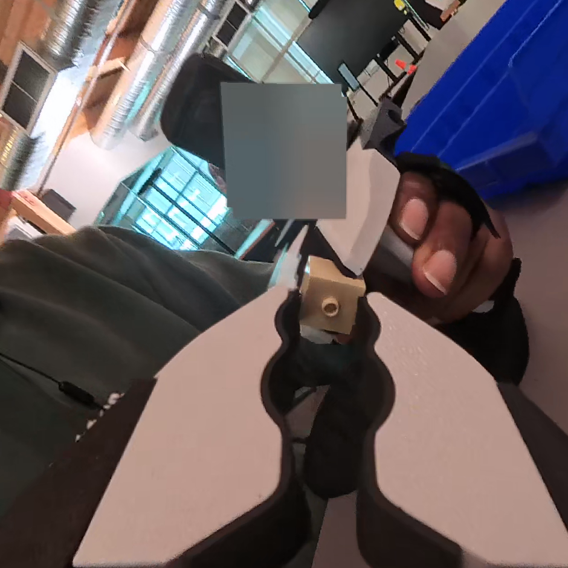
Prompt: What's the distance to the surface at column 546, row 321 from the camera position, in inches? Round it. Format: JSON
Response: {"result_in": 10}

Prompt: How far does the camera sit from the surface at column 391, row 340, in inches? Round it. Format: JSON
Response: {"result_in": 4}

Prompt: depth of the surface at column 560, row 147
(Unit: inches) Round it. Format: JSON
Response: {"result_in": 13}

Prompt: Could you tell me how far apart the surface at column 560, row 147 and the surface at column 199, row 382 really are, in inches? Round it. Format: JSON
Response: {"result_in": 13}

